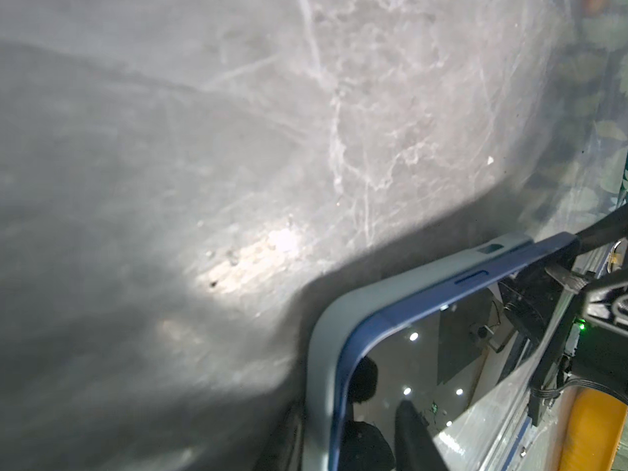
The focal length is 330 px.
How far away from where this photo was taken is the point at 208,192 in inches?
2.65

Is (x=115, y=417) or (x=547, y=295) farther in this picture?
(x=547, y=295)

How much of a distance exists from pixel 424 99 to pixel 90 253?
94 mm

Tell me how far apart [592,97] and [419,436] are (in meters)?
0.30

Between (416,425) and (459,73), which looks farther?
(459,73)

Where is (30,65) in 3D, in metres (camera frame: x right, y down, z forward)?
(-0.037, -0.021, 0.048)

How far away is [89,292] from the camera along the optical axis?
0.06m

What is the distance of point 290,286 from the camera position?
0.09 metres

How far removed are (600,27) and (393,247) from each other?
25.3 centimetres

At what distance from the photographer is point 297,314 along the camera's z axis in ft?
0.29

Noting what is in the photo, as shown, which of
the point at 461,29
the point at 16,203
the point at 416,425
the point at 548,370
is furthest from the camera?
the point at 548,370

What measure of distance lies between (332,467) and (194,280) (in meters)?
0.06

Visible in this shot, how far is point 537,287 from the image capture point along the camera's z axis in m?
0.14

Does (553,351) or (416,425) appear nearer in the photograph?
(416,425)

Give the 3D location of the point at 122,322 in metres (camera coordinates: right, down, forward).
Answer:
(-0.033, 0.014, 0.063)

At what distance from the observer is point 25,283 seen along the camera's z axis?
54 millimetres

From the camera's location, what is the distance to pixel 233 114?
6.6 centimetres

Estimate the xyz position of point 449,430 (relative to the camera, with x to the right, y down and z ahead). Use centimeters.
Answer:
(7.9, 10.6, 18.6)

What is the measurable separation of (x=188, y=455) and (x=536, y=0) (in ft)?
0.67

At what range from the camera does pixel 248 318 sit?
0.262ft

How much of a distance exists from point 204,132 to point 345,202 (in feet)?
0.13

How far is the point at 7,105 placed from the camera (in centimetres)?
4.8

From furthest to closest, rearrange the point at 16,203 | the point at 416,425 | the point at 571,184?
the point at 571,184 > the point at 416,425 > the point at 16,203
